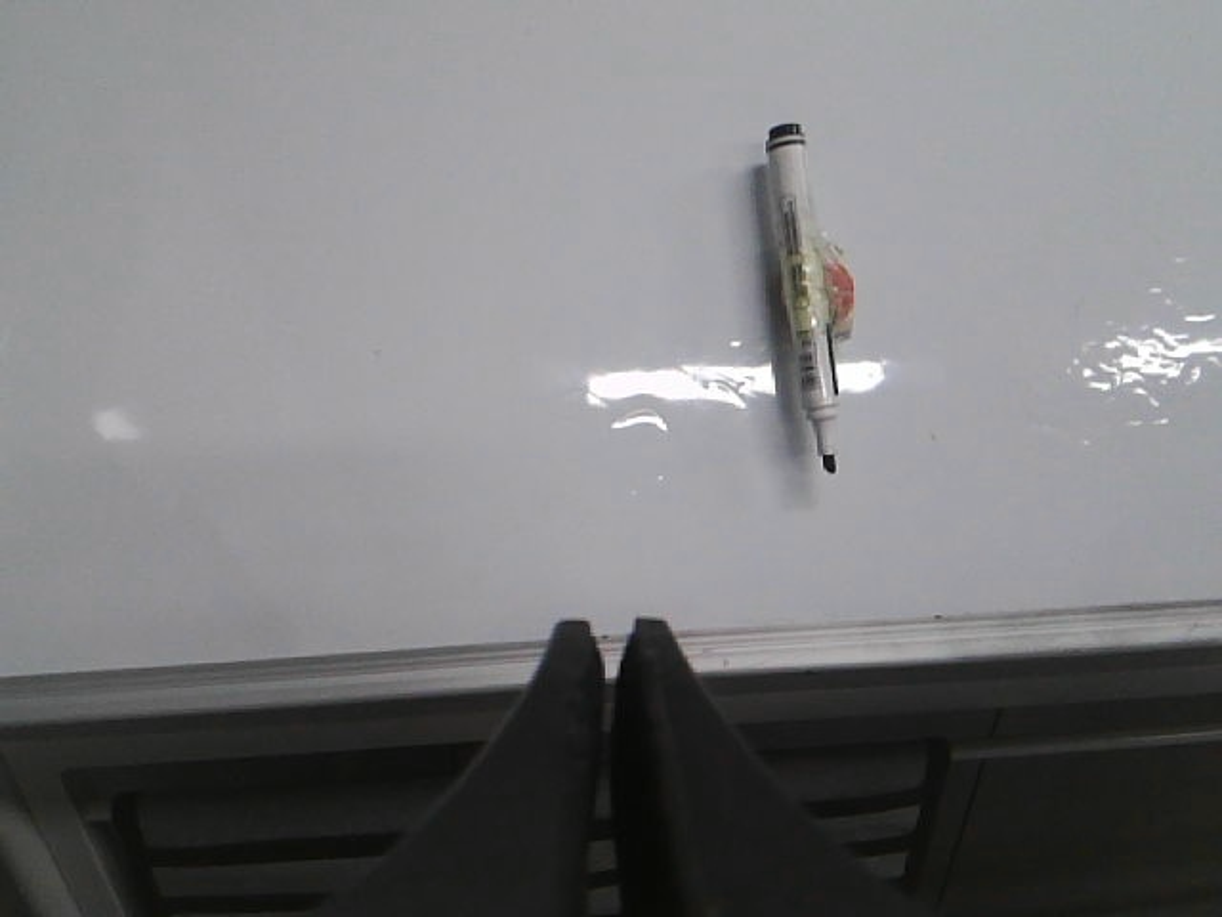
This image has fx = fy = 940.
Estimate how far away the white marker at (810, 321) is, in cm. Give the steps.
True size ≈ 13.4 cm
Opposite edges: (779, 125), (835, 470)
Size in the image = √((835 − 779)² + (470 − 125)²) = 350 px
Depth = focal length × true size / size in the image = 940 × 13.4 / 350 = 36.0 cm
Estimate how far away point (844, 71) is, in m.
0.389
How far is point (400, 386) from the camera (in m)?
0.369
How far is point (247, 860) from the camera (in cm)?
45.3
